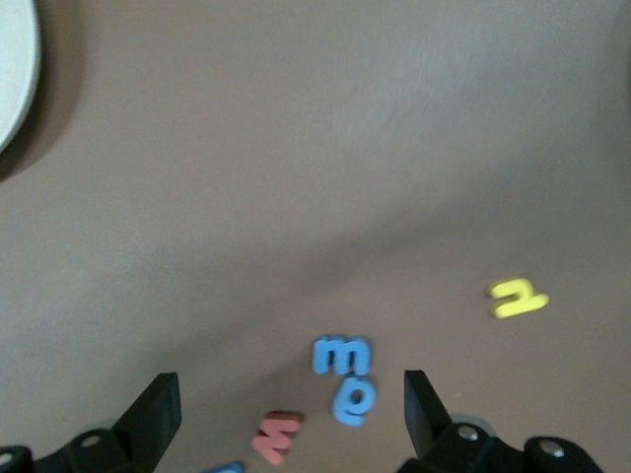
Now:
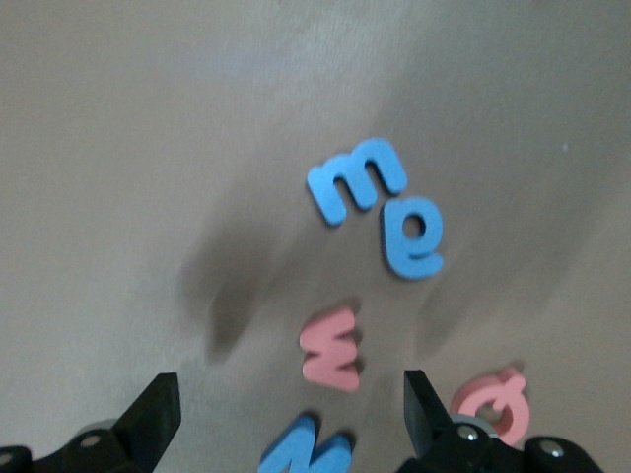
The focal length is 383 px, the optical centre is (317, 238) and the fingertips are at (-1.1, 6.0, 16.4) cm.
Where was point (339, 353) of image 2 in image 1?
[279, 440]
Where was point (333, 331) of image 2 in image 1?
[282, 428]
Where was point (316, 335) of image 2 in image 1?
[272, 425]
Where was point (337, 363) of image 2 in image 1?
[274, 445]
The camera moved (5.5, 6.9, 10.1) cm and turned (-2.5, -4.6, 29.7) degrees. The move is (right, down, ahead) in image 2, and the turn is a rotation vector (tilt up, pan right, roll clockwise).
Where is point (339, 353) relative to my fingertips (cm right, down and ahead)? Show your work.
Match in image 1: (279, 440)
Lens distortion: small
With the camera's turn undone = (279, 440) rotated by (2.5, 4.6, -29.7) degrees = (408, 406)
Shift in x = 408 - 339 = 69 px
Pixels from centre = 408 - 317 = 91 px
Depth = (focal length * move right - pixels from centre * move ahead) / shift = (383 * 5.5 - 91 * 10.1) / 69 = (2106.5 - 919.1) / 69 = 1187.4 / 69 = 17.2 cm
Right of the camera = (x - centre x) * depth / focal length = (339 - 317) * 17.2 / 383 = 1.0 cm
Down from the camera = (y - centre y) * depth / focal length = (353 - 238) * 17.2 / 383 = 5.2 cm
From the fingertips = (right, down, depth) - fingertips = (1.0, 5.2, 17.2) - (-1.1, 6.0, 16.4) = (2.1, -0.8, 0.8) cm
Would closing now pinch that exact spot? maybe
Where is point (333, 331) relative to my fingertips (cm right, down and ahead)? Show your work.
Match in image 1: (282, 428)
Lens distortion: small
With the camera's turn undone = (282, 428) rotated by (2.5, 4.6, -29.7) degrees = (405, 394)
Shift in x = 405 - 333 = 72 px
Pixels from centre = 405 - 317 = 88 px
Depth = (focal length * move right - pixels from centre * move ahead) / shift = (383 * 5.5 - 88 * 10.1) / 72 = (2106.5 - 888.8) / 72 = 1217.7 / 72 = 16.9 cm
Right of the camera = (x - centre x) * depth / focal length = (333 - 317) * 16.9 / 383 = 0.7 cm
Down from the camera = (y - centre y) * depth / focal length = (331 - 238) * 16.9 / 383 = 4.1 cm
From the fingertips = (right, down, depth) - fingertips = (0.7, 4.1, 16.9) - (-1.1, 6.0, 16.4) = (1.8, -1.9, 0.5) cm
Would closing now pinch that exact spot? maybe
